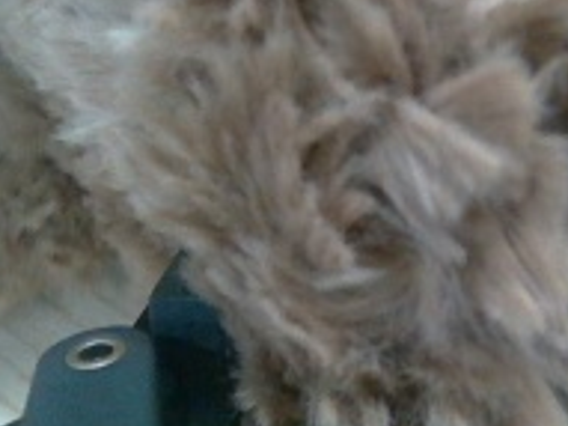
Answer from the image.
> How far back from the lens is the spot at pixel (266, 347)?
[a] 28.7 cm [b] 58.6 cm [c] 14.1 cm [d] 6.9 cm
d
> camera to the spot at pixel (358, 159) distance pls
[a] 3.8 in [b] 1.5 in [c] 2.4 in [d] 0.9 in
c
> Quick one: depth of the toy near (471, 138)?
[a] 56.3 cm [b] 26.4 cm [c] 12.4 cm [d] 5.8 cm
d
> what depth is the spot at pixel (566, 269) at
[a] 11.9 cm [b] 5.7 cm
b
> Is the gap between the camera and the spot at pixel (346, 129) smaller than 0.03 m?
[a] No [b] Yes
a
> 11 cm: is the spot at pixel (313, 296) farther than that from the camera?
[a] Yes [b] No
b
